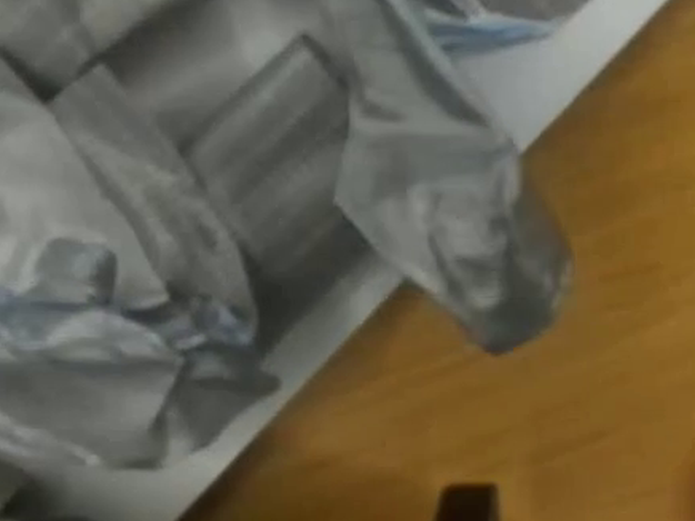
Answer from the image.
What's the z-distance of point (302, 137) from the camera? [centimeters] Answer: That's 14.4cm.
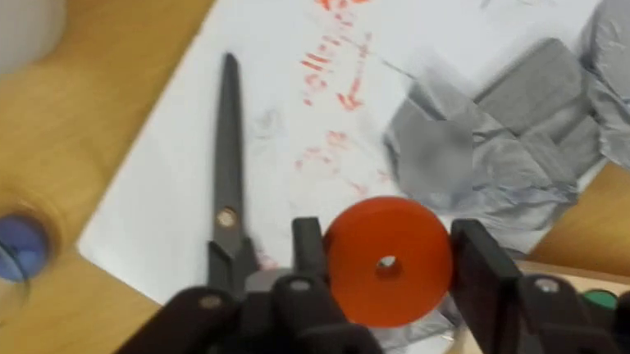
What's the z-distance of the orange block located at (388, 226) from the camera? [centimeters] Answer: That's 16.1cm.
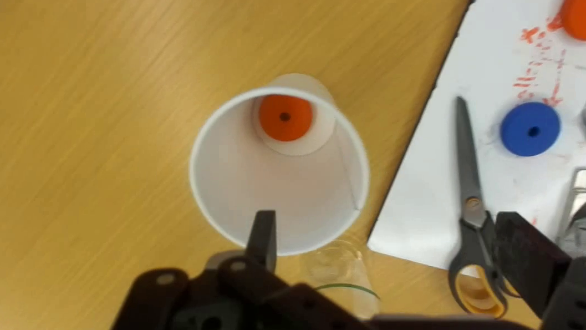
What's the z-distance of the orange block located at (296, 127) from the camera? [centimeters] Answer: That's 27.7cm.
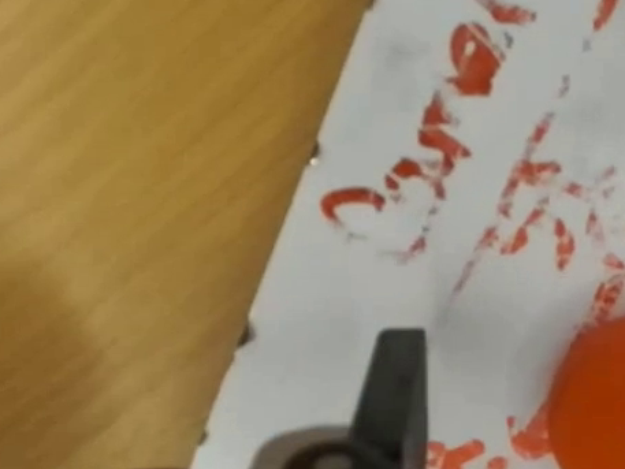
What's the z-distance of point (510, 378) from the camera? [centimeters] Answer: That's 17.8cm.
